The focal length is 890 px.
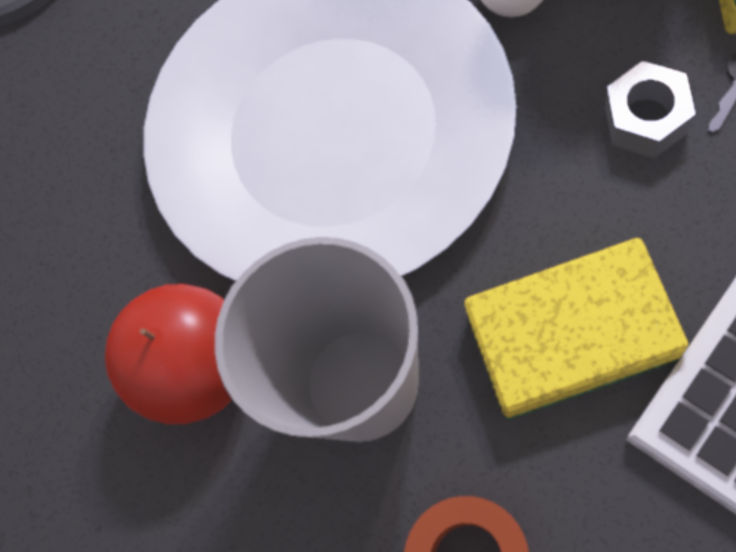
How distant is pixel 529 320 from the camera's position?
0.41m

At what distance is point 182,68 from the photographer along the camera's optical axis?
0.50 metres

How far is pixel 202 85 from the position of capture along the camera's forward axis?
0.50 meters

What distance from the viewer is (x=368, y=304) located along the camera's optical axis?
406 millimetres

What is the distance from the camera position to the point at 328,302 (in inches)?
16.08

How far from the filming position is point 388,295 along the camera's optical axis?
0.38 meters

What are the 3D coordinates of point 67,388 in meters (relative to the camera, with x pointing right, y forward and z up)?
(-0.154, 0.465, -0.058)

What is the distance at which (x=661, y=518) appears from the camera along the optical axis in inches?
15.39

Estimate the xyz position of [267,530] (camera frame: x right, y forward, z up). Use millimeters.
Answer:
(-48, 422, -121)

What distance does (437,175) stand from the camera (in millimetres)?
458

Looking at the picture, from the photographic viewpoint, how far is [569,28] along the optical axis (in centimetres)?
48.1

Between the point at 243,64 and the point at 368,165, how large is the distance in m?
0.10

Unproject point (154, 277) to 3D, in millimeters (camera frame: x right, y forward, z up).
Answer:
(-112, 477, -1)

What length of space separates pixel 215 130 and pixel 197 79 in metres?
0.03
